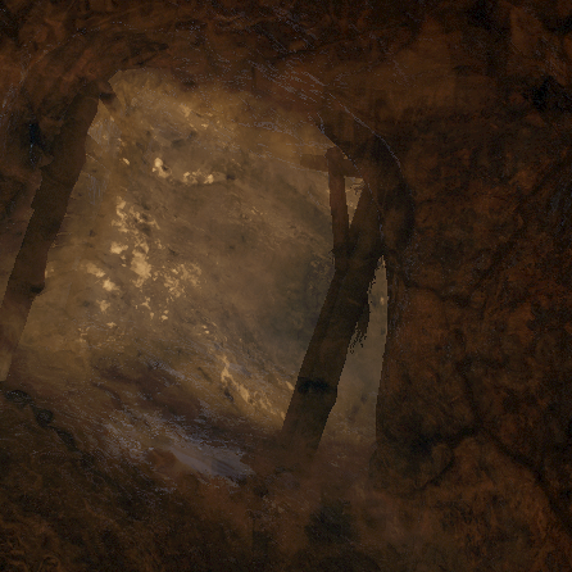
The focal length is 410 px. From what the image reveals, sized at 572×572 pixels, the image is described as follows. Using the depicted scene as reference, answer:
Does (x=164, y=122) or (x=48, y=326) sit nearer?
(x=48, y=326)

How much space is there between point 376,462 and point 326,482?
809 millimetres

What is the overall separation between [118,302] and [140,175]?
3.23m

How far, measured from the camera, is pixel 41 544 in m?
2.98

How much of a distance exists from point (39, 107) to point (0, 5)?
1.34m

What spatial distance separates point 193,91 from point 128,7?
2.46m

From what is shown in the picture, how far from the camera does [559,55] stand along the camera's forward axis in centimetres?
287

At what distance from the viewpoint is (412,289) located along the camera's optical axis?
15.6 feet

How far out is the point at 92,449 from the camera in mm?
4177

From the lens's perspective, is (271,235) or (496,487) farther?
(271,235)

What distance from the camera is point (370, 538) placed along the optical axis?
4883mm

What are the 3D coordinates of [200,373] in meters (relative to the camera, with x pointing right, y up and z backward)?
(-1.56, -1.54, -7.47)

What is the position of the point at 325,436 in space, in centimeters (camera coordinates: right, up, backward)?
(59, -238, -704)

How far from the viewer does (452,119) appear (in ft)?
13.1

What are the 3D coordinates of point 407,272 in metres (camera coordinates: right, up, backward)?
(1.40, 0.19, -4.99)

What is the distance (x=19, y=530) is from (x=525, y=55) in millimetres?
5094

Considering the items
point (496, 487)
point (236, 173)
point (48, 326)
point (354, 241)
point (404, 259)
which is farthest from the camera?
point (236, 173)

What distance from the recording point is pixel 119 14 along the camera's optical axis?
11.5 ft

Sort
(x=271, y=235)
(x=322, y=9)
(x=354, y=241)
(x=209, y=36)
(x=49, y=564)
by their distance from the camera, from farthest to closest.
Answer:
(x=271, y=235) → (x=354, y=241) → (x=209, y=36) → (x=322, y=9) → (x=49, y=564)

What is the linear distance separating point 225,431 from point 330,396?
1562mm

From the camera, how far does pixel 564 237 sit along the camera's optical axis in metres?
3.12

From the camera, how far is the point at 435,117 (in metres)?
4.07
